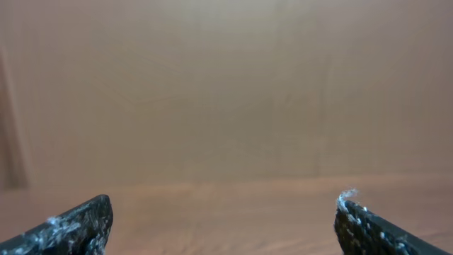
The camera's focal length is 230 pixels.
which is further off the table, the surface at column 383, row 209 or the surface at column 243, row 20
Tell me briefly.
It's the surface at column 243, row 20.
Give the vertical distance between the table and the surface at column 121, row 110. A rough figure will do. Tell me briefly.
Its height is 199 millimetres.
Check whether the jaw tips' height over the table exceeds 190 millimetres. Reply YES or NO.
YES.
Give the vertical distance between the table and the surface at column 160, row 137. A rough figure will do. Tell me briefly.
It's 122 millimetres up.
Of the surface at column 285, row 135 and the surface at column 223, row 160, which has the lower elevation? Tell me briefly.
It's the surface at column 223, row 160.
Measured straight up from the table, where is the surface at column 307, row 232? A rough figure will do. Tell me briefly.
It's 0 millimetres up.
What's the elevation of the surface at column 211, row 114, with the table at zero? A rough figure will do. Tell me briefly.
Its height is 181 millimetres.
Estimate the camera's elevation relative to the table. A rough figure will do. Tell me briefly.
It's 302 millimetres up.
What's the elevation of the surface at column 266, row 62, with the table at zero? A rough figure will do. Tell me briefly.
It's 311 millimetres up.
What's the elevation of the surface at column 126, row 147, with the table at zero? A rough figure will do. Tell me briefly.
It's 96 millimetres up.
